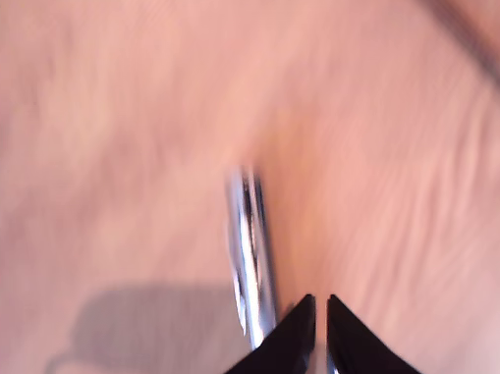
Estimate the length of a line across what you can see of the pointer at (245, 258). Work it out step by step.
Actual size ≈ 1.9 cm
Opposite edges: (231, 260), (271, 256)
Apparent size = √((271 - 231)² + (260 - 256)²) = 40 px
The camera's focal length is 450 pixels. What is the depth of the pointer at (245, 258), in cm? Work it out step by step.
Distance from the camera = focal length × actual size / apparent size = 450 × 1.9 / 40 = 21.4 cm
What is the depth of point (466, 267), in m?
0.244
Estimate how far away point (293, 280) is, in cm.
21.6
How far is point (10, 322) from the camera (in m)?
0.183
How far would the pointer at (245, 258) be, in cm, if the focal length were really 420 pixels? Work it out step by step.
Distance from the camera = focal length × actual size / apparent size = 420 × 1.9 / 40 = 19.9 cm
